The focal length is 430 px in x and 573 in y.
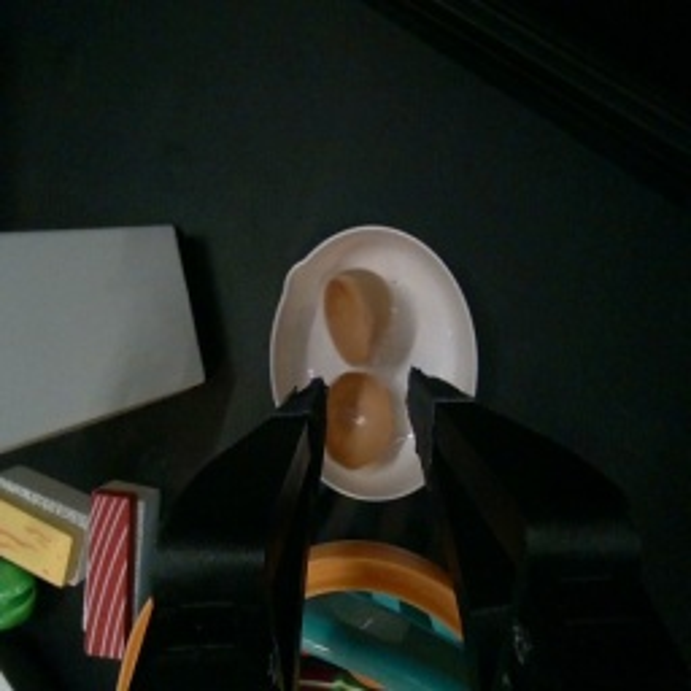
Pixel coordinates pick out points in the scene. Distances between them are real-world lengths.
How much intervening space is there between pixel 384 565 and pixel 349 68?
0.19 meters

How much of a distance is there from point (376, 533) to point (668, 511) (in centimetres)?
15.4

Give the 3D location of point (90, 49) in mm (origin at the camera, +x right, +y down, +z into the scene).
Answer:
(-155, -133, 253)

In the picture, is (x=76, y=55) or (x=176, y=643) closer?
(x=176, y=643)

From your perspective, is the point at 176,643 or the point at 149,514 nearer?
the point at 176,643

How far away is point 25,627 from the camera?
27.3cm

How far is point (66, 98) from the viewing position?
256mm

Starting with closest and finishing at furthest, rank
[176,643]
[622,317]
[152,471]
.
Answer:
1. [176,643]
2. [622,317]
3. [152,471]

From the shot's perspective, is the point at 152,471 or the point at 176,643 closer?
the point at 176,643

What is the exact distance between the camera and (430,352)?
23.1 centimetres

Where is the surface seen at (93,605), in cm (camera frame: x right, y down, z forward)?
(-14.6, 11.3, 24.1)

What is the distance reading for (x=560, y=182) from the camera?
8.75 inches

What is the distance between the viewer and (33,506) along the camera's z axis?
0.25m

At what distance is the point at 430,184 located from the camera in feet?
0.76

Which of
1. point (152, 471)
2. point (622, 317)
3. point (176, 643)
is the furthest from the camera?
point (152, 471)

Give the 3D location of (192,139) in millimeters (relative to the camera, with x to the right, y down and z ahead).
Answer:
(-91, -90, 248)

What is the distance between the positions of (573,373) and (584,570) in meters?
0.17

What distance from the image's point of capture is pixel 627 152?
21.8cm

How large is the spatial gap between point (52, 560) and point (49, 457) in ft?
0.16

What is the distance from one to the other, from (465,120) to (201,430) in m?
0.20

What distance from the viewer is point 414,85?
23.1 centimetres

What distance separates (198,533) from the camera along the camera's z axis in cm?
7.4

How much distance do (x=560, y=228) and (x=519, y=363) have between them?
0.189 ft
